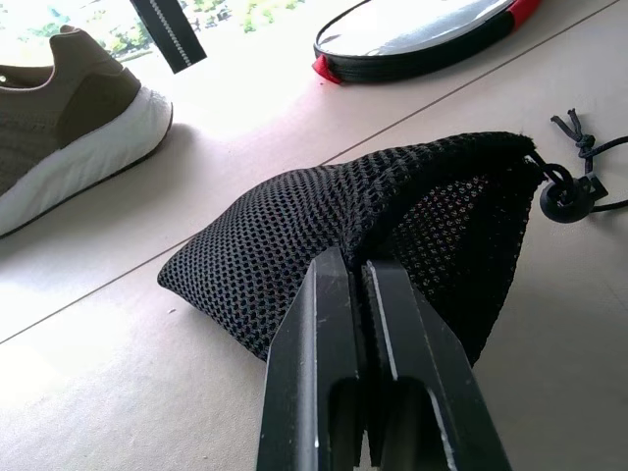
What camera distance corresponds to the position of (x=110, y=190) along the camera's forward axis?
322 millimetres

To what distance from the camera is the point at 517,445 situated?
0.101 m

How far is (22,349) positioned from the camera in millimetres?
216

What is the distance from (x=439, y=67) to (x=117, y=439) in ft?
0.957

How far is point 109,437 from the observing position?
152 mm

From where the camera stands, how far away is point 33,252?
29.3 centimetres

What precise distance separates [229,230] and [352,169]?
0.069 metres

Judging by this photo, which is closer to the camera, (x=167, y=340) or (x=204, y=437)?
(x=204, y=437)

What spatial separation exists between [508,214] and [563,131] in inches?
3.79

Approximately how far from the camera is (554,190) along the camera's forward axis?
140 millimetres

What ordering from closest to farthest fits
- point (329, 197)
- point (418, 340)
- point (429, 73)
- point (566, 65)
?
point (418, 340) < point (329, 197) < point (566, 65) < point (429, 73)

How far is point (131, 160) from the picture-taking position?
33.2 centimetres

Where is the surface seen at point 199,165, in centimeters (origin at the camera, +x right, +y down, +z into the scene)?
(-8.8, -5.6, 29.9)

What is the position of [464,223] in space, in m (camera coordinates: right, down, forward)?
(0.043, -0.004, 0.112)

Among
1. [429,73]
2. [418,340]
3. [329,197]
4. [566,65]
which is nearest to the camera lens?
[418,340]

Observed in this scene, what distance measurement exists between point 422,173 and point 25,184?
331 millimetres

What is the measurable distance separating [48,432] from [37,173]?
22.3cm

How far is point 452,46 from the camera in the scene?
0.272m

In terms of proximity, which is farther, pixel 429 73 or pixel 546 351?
pixel 429 73

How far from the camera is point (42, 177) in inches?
12.19

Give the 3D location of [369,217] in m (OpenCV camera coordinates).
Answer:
(0.013, -0.005, 0.092)

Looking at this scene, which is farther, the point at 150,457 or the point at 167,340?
the point at 167,340

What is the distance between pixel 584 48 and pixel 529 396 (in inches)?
8.61
